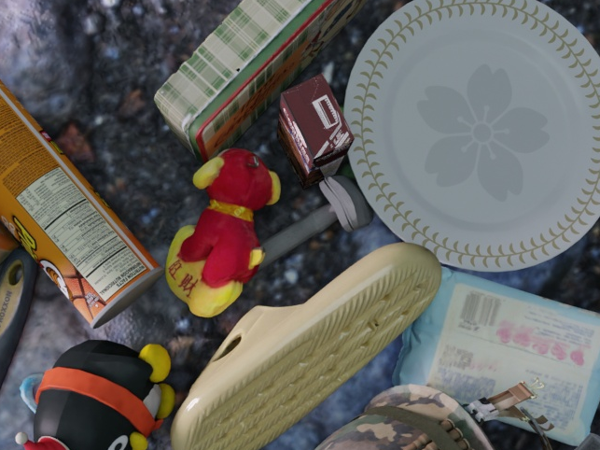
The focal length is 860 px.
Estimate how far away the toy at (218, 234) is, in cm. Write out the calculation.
Endpoints: (251, 151), (195, 315)
True size ≈ 13.7 cm
Size in the image = √((251 − 195)² + (315 − 151)²) = 173 px
Distance = focal length × true size / size in the image = 860 × 13.7 / 173 = 68.1 cm
